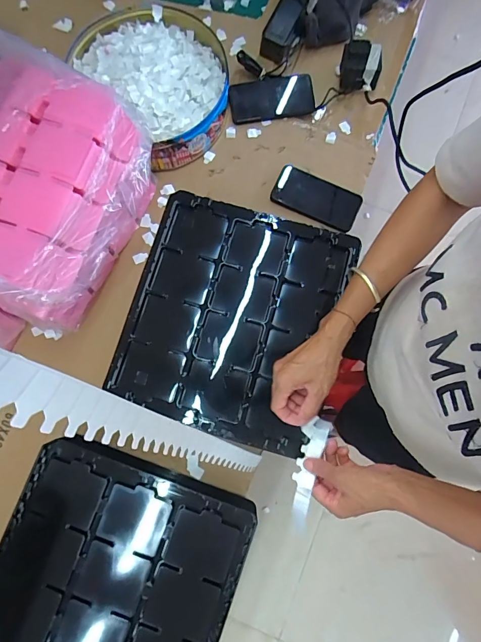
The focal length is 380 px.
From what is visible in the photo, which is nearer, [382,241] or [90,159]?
[382,241]

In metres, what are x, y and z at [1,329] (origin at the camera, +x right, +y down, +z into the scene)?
(-0.388, 0.014, 0.616)

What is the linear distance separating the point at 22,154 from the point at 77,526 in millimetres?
548

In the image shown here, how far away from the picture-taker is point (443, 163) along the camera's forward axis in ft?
1.351

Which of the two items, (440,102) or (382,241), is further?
(440,102)

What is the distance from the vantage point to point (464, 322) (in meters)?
0.298

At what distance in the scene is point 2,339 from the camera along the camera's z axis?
2.070ft

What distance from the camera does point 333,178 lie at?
74.0cm

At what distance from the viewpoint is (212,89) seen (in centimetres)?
73.6

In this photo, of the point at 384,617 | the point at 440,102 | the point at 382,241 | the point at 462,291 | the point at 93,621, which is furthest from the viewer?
the point at 440,102

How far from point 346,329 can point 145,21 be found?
710 mm

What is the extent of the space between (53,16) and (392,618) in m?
1.912

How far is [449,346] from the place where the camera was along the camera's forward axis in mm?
309

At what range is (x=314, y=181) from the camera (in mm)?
736

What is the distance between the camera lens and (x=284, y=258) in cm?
63.8

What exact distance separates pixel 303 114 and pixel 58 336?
64.3 cm

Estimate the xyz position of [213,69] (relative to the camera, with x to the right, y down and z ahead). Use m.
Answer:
(-0.053, -0.491, 0.741)

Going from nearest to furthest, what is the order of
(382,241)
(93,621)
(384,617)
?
(382,241), (93,621), (384,617)

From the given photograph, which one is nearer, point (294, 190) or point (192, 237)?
point (192, 237)

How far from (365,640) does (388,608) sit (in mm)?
124

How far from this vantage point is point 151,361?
2.006ft

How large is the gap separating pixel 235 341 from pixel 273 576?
1.039 metres

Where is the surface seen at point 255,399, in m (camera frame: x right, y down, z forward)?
(0.024, 0.125, 0.603)
